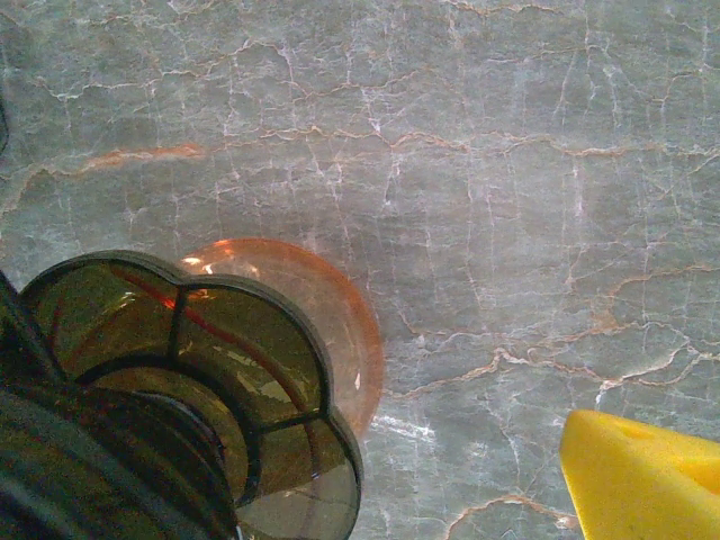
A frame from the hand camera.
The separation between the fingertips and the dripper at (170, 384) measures 4.7 cm.
